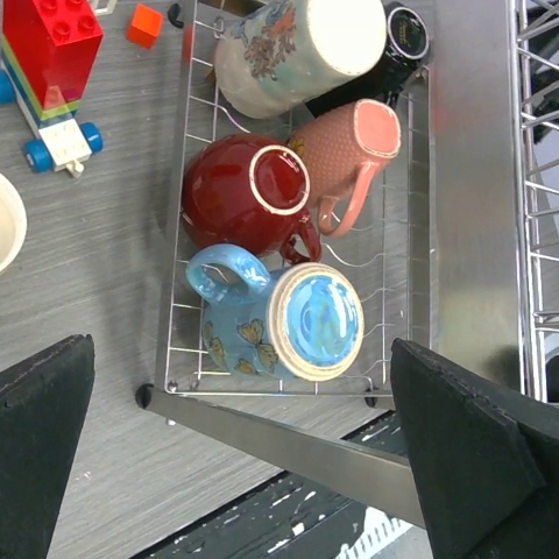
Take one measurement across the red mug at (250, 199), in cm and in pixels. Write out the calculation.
Physical span ≈ 10.3 cm
Endpoints: (182, 199), (308, 199)
Span in the image = 308 − 182 = 126 px
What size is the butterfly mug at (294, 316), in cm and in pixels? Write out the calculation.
Physical span ≈ 12.8 cm
Endpoints: (206, 305), (363, 326)
Span in the image = √((363 − 206)² + (326 − 305)²) = 158 px
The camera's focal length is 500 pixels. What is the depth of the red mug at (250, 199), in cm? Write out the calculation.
Distance = focal length × physical span / span in the image = 500 × 10.3 / 126 = 40.9 cm
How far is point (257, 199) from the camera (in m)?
0.38
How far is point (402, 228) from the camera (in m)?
0.62
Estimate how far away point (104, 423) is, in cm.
43.7
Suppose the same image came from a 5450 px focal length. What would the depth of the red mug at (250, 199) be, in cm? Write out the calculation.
Distance = focal length × physical span / span in the image = 5450 × 10.3 / 126 = 445.5 cm
